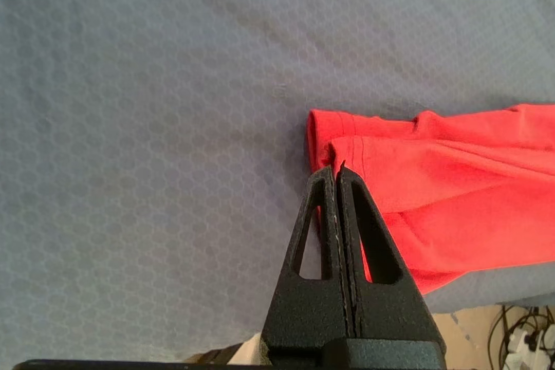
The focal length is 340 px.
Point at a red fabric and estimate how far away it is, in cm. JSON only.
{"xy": [500, 185], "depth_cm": 26.6}
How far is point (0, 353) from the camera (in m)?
0.161
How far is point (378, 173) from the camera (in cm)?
18.2
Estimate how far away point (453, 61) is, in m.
0.264
